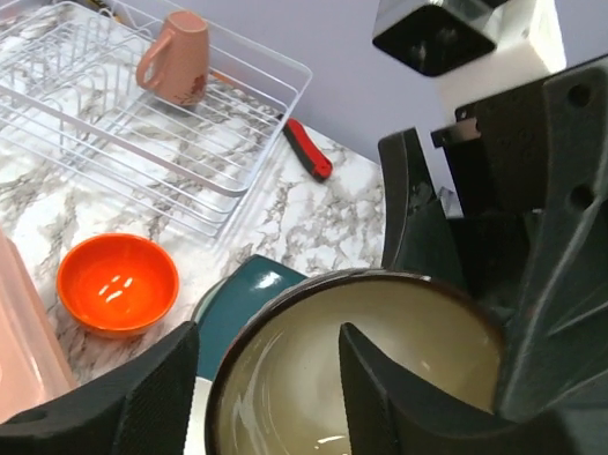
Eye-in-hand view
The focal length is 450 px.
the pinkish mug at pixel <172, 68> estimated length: 11.9 cm
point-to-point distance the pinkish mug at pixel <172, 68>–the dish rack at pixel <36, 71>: 20.8 cm
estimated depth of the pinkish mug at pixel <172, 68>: 61.0 cm
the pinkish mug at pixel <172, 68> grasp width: 7.8 cm
